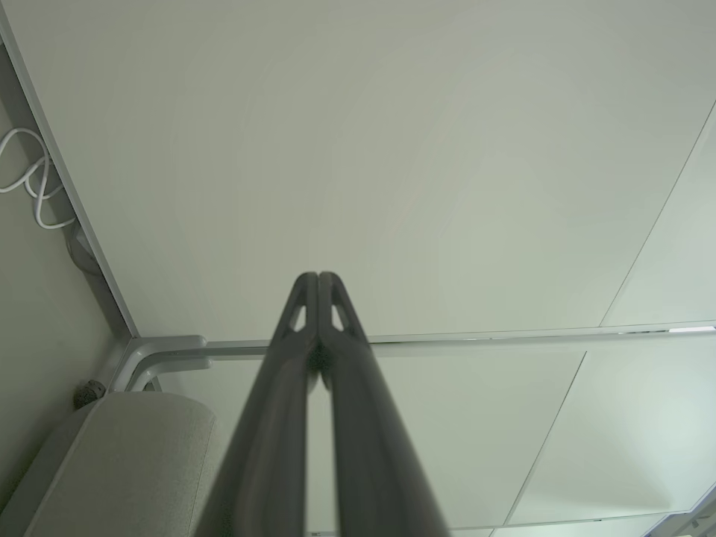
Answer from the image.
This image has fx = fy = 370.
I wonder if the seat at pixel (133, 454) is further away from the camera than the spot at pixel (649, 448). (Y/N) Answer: N
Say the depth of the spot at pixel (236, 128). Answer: approx. 60.8 centimetres
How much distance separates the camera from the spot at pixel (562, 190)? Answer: approx. 73.4 centimetres
